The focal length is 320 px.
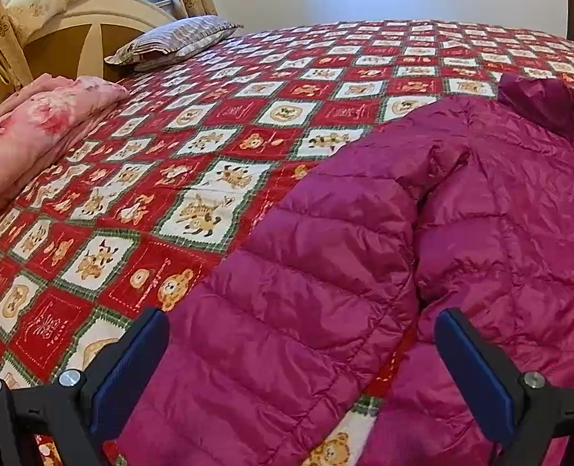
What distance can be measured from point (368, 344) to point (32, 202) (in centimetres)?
62.6

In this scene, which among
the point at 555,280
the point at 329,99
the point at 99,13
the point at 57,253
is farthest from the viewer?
the point at 99,13

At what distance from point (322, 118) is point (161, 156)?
25.3 cm

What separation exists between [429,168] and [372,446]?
0.668 ft

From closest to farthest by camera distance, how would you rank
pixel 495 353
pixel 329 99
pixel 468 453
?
pixel 495 353 → pixel 468 453 → pixel 329 99

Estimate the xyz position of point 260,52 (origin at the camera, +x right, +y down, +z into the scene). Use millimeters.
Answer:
(-87, -564, 892)

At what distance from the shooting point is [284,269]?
0.233 metres

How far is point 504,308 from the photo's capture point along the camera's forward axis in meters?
0.153

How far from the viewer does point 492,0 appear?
1339 mm

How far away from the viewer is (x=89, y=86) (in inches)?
28.13

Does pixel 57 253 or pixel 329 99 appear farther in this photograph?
pixel 329 99

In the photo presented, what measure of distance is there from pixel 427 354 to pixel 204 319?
0.485ft

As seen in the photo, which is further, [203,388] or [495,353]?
[203,388]

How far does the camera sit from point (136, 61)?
1.119 metres

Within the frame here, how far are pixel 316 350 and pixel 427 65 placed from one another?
1.999 feet

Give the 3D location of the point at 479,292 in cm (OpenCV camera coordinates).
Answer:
(11.4, 3.7, 16.4)

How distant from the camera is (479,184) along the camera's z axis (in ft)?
0.718

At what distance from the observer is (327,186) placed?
260 mm

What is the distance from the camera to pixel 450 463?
0.363 ft

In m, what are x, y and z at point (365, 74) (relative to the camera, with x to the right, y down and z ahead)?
(0.152, -0.311, 0.561)

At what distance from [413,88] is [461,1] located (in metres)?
1.838

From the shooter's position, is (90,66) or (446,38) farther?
(90,66)

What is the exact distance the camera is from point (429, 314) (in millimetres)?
175
